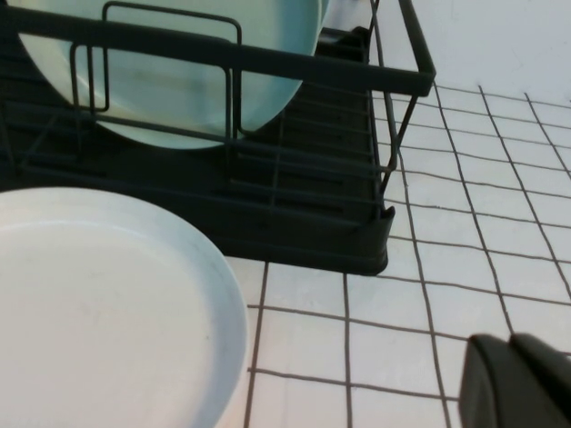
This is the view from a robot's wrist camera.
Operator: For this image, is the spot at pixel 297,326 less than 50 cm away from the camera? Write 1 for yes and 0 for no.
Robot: 1
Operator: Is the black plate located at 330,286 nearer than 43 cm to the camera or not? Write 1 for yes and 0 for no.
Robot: Not in the image
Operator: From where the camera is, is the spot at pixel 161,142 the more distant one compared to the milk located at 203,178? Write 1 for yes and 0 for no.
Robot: Milk not found
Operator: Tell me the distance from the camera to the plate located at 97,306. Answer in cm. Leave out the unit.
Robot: 27.7
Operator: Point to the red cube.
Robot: Not in view
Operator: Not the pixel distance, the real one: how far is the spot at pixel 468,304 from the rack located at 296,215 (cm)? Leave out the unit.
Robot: 11.5
